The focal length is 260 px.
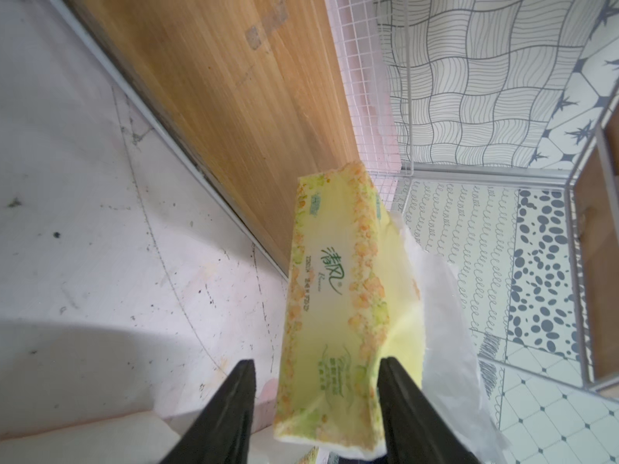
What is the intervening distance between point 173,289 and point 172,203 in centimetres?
5.0

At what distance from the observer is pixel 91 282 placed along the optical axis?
0.415 ft

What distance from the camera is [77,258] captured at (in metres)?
0.12

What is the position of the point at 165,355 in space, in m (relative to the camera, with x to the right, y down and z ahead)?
(-0.089, 0.071, 0.166)

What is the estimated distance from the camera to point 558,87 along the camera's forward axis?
39.8cm

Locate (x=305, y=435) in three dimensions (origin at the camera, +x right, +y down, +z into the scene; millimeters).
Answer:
(-1, 69, 96)

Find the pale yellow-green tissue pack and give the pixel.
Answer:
(333, 306)

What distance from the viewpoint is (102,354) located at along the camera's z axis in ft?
0.45

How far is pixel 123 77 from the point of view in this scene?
0.390ft

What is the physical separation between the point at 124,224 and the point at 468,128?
2.010 ft

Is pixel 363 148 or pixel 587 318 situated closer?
pixel 587 318

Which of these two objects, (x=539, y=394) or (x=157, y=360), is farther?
(x=539, y=394)

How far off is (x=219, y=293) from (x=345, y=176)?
0.413ft

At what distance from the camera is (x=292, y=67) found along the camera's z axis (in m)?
0.20

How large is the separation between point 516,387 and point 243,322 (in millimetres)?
527

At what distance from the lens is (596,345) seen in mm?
186

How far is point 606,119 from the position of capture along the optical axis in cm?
21.3

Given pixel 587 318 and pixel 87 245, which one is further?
pixel 587 318
